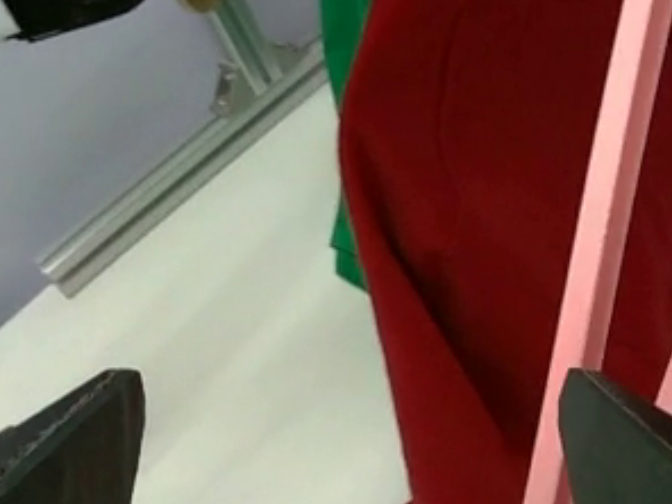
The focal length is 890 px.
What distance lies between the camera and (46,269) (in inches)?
33.82

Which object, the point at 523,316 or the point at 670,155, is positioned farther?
the point at 670,155

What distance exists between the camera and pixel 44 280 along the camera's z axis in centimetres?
93.0

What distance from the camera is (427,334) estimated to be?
398 mm

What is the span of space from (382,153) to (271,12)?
2.079 feet

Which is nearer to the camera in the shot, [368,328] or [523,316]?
[523,316]

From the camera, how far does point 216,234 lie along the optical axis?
2.746ft

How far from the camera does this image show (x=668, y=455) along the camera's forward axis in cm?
9.8

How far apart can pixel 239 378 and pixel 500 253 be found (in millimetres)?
358

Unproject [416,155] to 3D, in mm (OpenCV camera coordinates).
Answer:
(34, -40, 371)

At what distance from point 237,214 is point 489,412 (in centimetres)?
46.3

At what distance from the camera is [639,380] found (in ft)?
1.522

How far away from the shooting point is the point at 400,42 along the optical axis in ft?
1.175

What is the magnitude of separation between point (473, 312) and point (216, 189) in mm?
518

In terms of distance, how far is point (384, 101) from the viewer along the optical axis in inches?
14.20

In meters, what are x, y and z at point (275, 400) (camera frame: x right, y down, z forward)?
(-0.045, 0.113, 0.675)

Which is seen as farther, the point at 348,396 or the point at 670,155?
the point at 348,396

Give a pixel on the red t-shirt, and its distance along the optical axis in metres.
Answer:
(532, 114), 0.397 metres

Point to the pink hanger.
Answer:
(623, 228)
